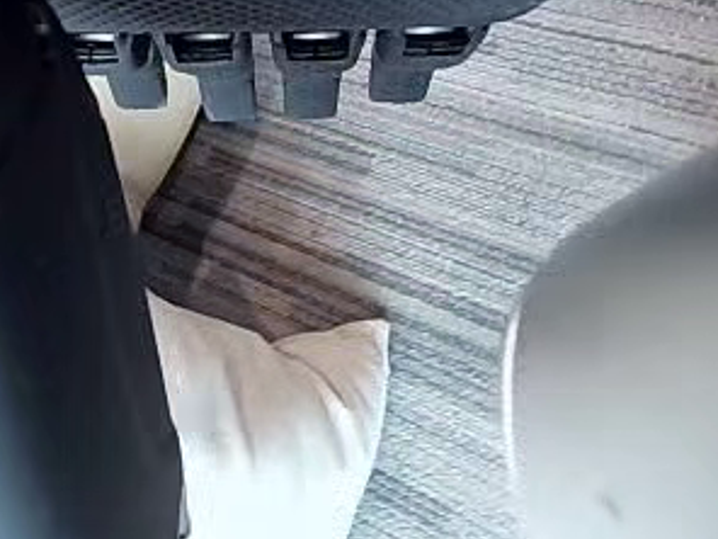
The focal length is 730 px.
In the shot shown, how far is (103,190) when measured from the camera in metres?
0.07

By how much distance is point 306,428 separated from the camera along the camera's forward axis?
19.66 inches

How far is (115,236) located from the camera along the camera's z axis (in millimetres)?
71

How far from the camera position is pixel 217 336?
1.550 feet

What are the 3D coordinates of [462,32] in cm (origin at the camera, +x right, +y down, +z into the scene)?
(1.4, -3.3, 10.4)

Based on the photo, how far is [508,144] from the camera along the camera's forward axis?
2.096 ft

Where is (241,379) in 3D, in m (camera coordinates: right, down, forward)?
(-0.074, 0.071, 0.465)

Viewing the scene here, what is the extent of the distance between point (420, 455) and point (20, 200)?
596 millimetres

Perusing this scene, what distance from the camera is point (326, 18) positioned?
0.08 meters

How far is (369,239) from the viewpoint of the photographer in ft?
2.15

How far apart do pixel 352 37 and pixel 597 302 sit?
6.1cm

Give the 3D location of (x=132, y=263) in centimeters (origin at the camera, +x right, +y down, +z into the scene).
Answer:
(-2.4, 0.0, 7.6)

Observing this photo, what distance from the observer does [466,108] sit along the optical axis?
25.60 inches

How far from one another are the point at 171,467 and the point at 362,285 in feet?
1.86

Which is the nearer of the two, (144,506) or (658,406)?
(658,406)

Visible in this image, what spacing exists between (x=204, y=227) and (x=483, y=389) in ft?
0.94

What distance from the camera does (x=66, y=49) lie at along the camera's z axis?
0.06 meters

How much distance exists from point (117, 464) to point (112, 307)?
0.01m

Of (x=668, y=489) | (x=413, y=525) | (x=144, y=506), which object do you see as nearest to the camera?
(x=668, y=489)

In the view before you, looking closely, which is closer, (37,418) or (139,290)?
(37,418)

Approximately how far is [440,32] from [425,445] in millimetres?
551

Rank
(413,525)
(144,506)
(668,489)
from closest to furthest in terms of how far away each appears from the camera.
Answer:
(668,489), (144,506), (413,525)
